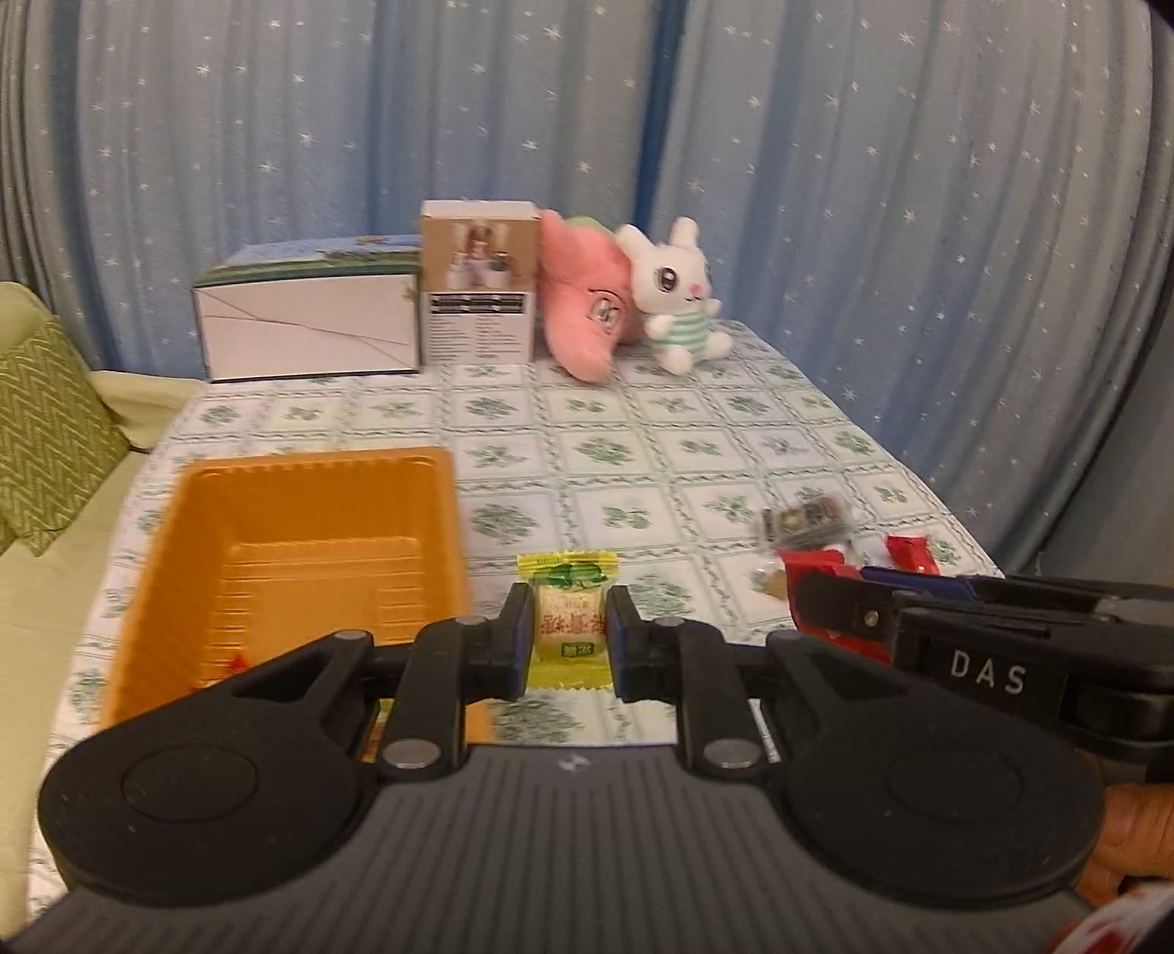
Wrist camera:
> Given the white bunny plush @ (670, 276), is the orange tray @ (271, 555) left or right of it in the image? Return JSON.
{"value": "left"}
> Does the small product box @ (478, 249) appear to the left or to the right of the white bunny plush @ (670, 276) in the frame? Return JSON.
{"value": "left"}
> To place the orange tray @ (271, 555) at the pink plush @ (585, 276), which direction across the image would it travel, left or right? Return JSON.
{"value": "right"}
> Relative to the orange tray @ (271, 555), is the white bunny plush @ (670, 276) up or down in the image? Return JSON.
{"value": "up"}
